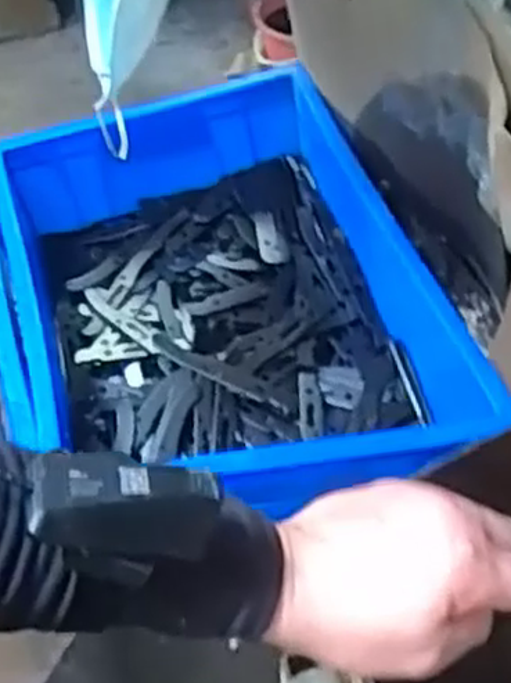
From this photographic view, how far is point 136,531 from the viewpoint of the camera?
14.18 inches

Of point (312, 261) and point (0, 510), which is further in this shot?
point (312, 261)

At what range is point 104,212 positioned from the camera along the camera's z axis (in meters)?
0.909

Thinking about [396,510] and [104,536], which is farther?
[396,510]

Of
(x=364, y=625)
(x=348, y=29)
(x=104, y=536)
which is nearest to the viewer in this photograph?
(x=104, y=536)

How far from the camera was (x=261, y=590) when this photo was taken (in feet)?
1.326

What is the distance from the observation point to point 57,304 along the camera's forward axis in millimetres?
846

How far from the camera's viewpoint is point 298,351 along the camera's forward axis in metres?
0.752

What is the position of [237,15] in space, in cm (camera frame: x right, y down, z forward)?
(-3.7, -70.1, 198.9)

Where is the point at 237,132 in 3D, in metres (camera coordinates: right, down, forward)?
(-0.017, -0.195, 0.873)

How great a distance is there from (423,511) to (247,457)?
180 mm

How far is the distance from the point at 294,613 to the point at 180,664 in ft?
3.013

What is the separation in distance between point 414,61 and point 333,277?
200mm

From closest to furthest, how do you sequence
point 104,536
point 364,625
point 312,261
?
point 104,536
point 364,625
point 312,261

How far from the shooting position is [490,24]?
22.21 inches

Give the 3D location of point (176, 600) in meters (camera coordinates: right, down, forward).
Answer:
(-0.033, 0.105, 0.402)

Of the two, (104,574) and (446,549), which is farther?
(446,549)

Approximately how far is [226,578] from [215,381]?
0.335 metres

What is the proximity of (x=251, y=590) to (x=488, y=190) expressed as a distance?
0.326 meters

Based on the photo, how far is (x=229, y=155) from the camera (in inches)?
34.73

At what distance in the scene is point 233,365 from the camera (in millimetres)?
741

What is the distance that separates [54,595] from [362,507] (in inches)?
5.66

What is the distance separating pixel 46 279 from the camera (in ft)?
2.906
